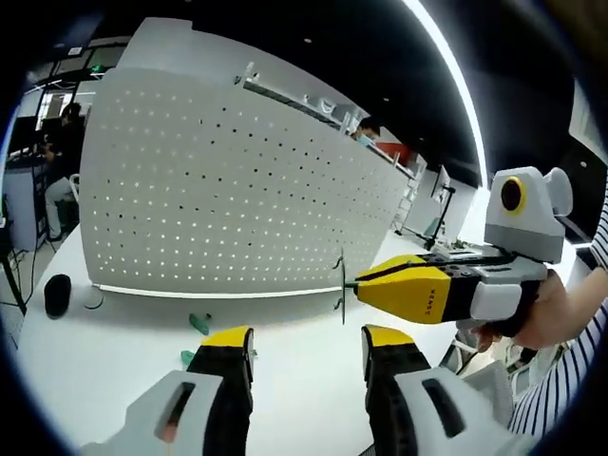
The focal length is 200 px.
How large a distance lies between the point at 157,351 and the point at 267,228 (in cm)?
28.3

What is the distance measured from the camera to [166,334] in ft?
0.759

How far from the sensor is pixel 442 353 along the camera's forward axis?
379mm

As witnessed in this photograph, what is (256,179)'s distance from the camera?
30.3 centimetres

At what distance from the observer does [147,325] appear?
225mm

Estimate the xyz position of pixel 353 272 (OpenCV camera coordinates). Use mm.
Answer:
(139, 110, 562)

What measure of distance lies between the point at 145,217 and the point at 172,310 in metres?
0.168

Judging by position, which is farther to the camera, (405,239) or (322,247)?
(405,239)

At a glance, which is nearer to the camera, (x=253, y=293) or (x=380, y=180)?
(x=253, y=293)

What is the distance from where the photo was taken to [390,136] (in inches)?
151.89

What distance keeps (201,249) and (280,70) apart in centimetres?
302.4

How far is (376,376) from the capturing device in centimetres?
6.2

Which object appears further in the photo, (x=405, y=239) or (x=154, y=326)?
(x=405, y=239)

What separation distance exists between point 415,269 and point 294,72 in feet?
10.722

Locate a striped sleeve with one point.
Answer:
(545, 404)

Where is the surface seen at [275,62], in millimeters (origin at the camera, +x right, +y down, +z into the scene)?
(-421, -2449, 2065)

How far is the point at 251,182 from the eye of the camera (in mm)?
302

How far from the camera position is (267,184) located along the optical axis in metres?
0.318
